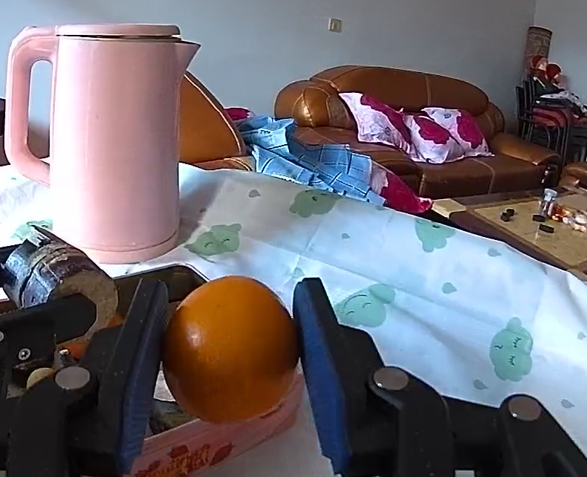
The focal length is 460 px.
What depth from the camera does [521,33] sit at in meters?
3.793

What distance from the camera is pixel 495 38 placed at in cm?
360.3

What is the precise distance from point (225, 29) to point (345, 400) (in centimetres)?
271.3

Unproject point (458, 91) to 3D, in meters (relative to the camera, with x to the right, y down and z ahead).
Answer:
(1.303, -1.075, 3.227)

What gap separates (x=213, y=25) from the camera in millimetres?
2409

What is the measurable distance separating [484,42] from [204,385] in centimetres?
422.8

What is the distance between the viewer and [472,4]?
3.323m

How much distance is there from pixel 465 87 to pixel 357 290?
11.043ft

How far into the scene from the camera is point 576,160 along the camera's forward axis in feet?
11.438

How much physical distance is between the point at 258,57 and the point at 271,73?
0.141 metres

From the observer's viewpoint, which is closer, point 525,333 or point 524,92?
point 525,333

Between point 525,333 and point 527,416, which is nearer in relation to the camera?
point 527,416

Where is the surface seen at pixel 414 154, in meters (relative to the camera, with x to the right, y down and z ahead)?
(0.701, -0.464, 2.530)

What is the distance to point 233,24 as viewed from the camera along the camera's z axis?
2.465 meters

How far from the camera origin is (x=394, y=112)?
2.595m

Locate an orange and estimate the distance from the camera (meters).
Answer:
(231, 349), 0.103 meters

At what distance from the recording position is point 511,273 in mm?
403
